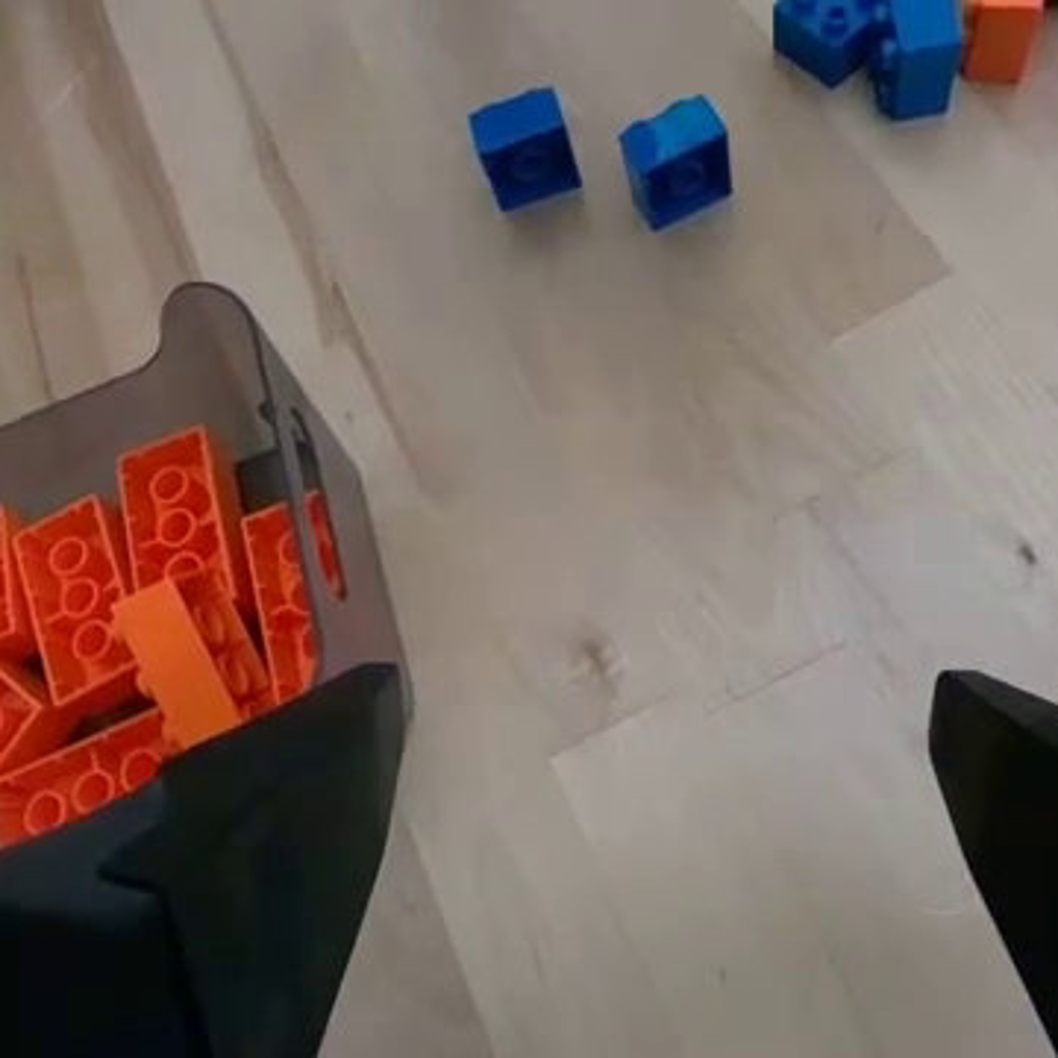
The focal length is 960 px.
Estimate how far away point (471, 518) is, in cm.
31.5
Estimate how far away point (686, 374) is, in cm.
31.8
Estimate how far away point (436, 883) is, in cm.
27.7
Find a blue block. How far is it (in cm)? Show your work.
Pixel: (521, 145)
Opposite edges: (509, 100), (541, 198)
Apparent size = √((541 - 509)² + (198 - 100)²) = 103 px
Physical size ≈ 3.5 cm
Distance = focal length · physical size / apparent size = 960 · 3.5 / 103 = 32.6 cm
